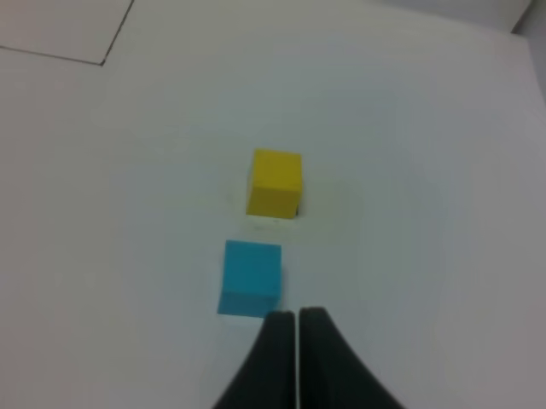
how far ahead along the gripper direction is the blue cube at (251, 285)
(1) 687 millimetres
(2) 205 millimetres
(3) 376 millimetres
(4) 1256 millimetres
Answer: (2)
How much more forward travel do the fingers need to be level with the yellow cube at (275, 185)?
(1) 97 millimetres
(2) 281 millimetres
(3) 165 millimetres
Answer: (2)
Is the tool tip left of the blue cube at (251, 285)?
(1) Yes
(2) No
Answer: (2)
